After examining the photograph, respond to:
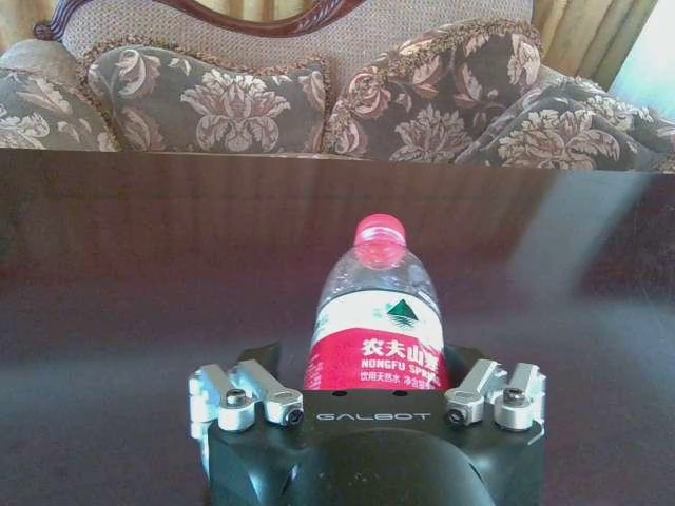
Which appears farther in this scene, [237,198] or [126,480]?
[237,198]

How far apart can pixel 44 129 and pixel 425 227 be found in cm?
88.8

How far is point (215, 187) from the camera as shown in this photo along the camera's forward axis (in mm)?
353

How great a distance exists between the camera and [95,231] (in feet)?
0.922

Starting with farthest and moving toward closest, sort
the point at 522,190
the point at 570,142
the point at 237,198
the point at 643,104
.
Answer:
the point at 643,104 → the point at 570,142 → the point at 522,190 → the point at 237,198

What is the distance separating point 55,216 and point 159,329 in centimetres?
13.2

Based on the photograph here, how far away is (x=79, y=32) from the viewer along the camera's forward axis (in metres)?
1.182

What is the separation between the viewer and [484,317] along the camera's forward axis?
28.5 centimetres

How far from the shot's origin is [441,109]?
1.373m

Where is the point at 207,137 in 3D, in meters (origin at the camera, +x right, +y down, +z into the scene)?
(-0.386, -0.353, 1.210)

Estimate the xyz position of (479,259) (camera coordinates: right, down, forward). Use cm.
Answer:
(11.4, 0.1, 33.8)

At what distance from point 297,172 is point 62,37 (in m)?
1.236

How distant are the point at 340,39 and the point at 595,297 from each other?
135.6 centimetres

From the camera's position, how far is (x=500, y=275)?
1.071 ft

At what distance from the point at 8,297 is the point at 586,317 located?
1.230 ft

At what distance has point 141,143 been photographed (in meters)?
1.155

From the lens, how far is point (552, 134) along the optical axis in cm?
113.4

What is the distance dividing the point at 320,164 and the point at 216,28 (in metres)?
1.155

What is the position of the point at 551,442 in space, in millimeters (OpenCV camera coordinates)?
(113, 99, 221)

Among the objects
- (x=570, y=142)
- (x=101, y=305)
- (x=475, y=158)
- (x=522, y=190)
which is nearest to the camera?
(x=101, y=305)

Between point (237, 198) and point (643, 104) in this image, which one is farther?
point (643, 104)

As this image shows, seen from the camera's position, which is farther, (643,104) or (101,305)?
(643,104)

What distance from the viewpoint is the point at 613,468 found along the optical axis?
0.217 metres
